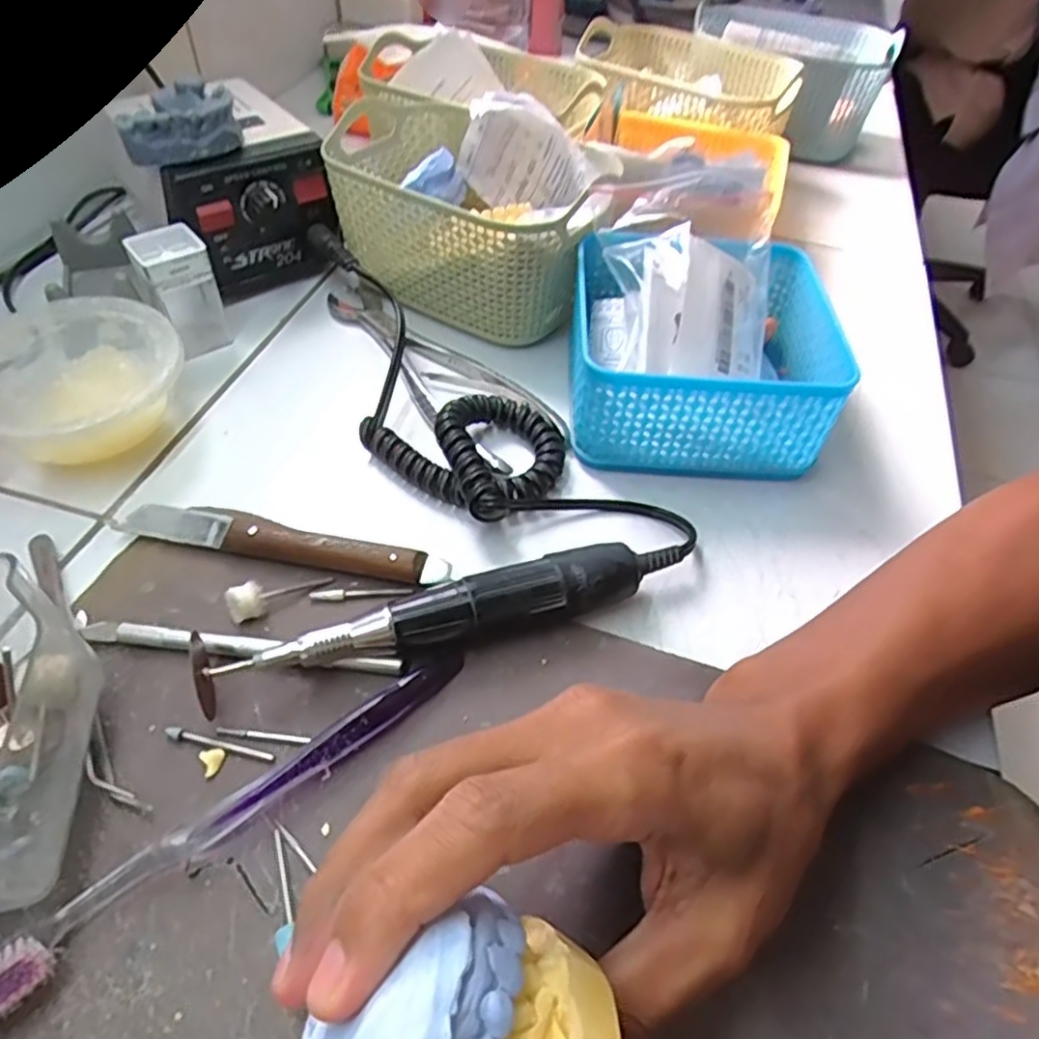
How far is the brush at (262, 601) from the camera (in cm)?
30.0
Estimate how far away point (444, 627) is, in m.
0.271
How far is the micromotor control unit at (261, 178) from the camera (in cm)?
45.6
